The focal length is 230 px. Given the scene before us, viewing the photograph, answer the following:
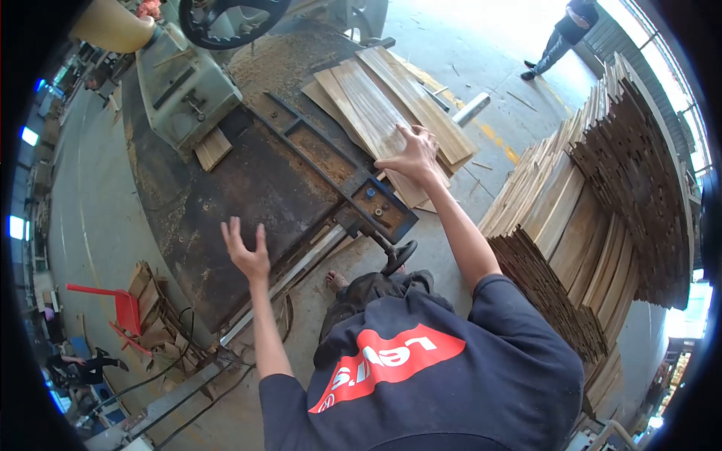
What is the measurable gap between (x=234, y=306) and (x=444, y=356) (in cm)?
55.5

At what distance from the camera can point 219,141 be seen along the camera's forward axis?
0.566 m

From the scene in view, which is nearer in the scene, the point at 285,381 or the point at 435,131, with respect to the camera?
the point at 285,381

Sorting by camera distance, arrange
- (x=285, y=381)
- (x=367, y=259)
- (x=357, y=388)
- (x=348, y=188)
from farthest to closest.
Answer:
1. (x=367, y=259)
2. (x=348, y=188)
3. (x=285, y=381)
4. (x=357, y=388)

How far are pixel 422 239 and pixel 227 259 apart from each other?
1.148 meters

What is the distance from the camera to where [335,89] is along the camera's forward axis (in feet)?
1.825

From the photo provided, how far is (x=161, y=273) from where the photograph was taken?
1.302 m

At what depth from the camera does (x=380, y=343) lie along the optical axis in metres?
0.294

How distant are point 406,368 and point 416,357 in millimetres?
23

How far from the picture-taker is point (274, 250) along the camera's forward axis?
554 millimetres

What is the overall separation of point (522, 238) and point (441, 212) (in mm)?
502

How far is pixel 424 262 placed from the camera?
146.4cm

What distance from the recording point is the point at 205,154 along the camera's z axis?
55.6 centimetres

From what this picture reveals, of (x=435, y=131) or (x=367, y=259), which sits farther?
(x=367, y=259)

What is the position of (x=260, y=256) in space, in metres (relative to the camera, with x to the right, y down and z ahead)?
(-0.237, 0.062, 0.482)

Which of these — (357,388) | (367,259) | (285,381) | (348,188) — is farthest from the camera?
(367,259)

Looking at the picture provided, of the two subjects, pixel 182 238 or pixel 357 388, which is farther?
pixel 182 238

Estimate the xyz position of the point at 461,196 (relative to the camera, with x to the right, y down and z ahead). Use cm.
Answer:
(64.1, -21.5, 143.4)

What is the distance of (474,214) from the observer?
1528 mm

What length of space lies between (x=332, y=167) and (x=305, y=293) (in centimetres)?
103.5

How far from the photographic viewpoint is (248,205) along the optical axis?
56.1 cm

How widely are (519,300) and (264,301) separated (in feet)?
1.594

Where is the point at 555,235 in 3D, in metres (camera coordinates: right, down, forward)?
(0.710, 0.023, 0.645)
